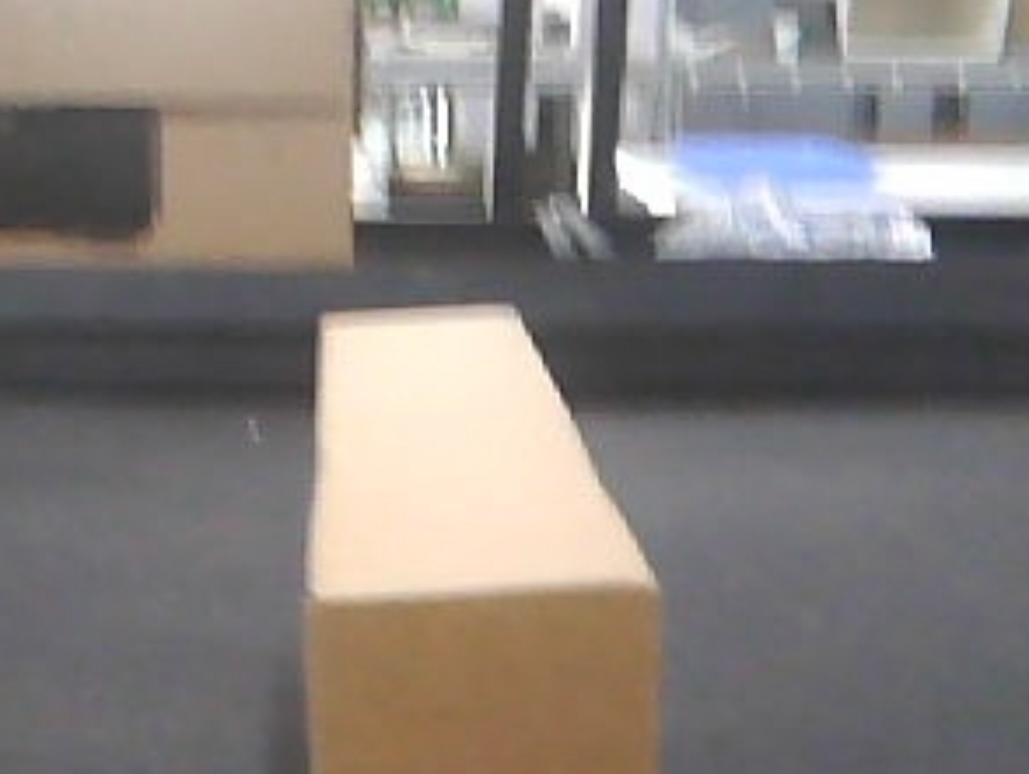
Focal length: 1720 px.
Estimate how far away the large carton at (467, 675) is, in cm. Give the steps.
Physical size ≈ 5.8 cm
Opposite edges: (309, 675), (659, 675)
Size in the image = 659 - 309 = 350 px
Distance = focal length * physical size / size in the image = 1720 * 5.8 / 350 = 28.5 cm
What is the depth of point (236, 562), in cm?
72.9
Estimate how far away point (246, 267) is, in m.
0.98
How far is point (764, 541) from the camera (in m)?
0.77
